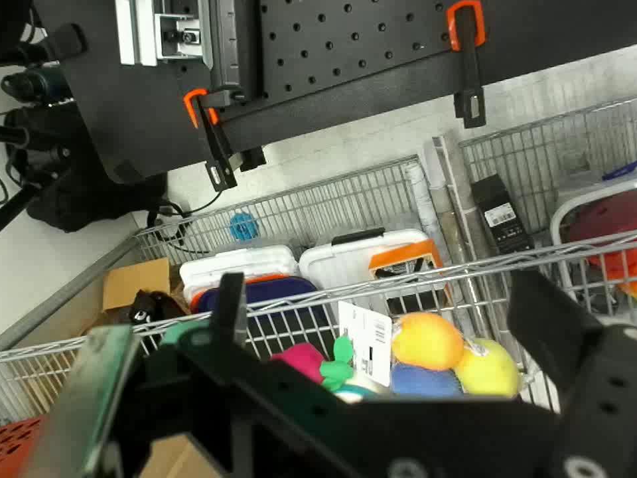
### Point to an orange toy.
column 428, row 340

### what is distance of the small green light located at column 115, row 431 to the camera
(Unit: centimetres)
not found

### How far back from the lens is pixel column 286, row 226? (Unit: centimetres)
136.2

### How far away does pixel column 405, row 261 sit from the point where this was shot? (Unit: centimetres)
100.8

